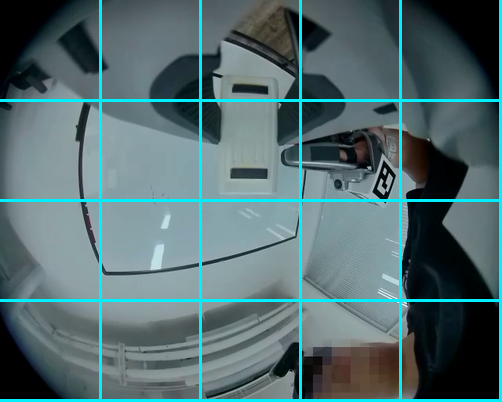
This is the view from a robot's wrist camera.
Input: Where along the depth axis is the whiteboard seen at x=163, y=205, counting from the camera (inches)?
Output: approximately 16.0 in
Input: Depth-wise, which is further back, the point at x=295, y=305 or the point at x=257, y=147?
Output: the point at x=295, y=305
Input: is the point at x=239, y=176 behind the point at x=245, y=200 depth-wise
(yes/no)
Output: no
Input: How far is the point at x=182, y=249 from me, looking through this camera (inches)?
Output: approximately 18.8 in
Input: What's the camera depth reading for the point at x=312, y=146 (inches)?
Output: approximately 5.6 in
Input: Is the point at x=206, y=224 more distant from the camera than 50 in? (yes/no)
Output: no
